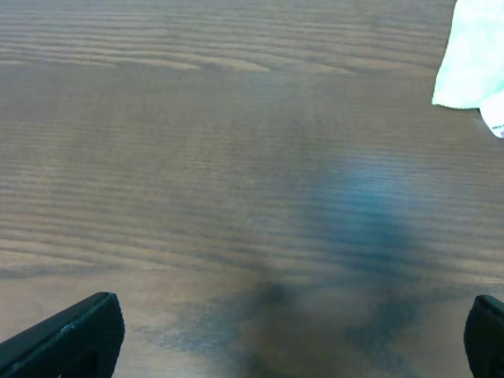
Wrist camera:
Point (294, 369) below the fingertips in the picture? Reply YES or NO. YES.
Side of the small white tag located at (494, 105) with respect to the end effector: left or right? Right for the small white tag located at (494, 105).
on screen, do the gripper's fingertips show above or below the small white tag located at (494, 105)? The gripper's fingertips appear below the small white tag located at (494, 105) in the image.
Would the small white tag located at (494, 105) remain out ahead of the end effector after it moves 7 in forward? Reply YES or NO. YES
